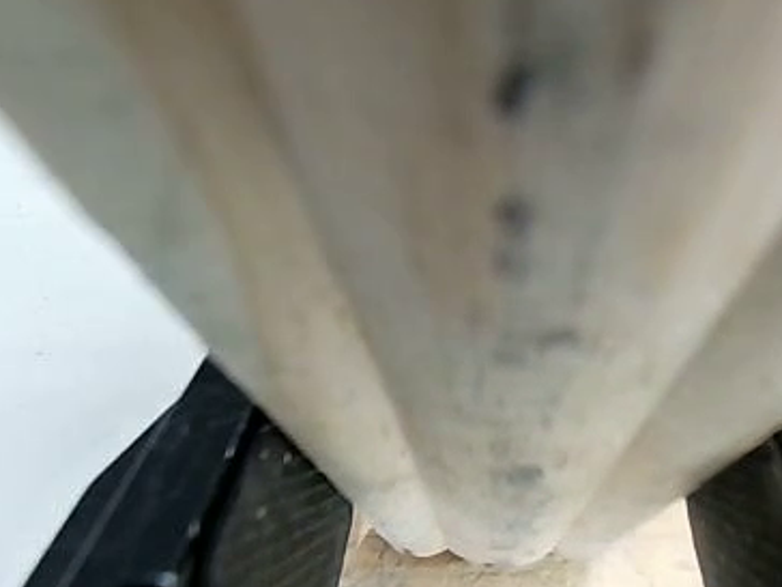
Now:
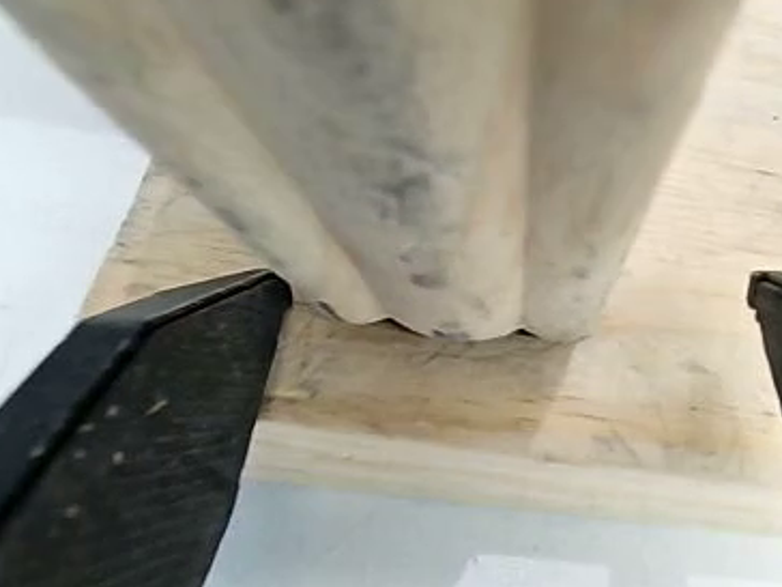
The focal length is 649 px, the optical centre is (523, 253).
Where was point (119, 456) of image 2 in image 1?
on the gripper
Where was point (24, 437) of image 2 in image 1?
on the gripper
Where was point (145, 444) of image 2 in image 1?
on the gripper
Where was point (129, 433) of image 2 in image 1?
on the gripper
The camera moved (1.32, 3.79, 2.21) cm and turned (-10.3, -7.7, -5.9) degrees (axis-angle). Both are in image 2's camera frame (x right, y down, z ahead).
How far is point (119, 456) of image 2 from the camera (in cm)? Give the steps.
Match in image 1: it moves with the camera, so can't triangulate
Depth by eye ≈ 6.4 cm
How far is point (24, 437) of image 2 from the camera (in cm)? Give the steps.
Match in image 1: it moves with the camera, so can't triangulate
Depth by eye ≈ 5.9 cm
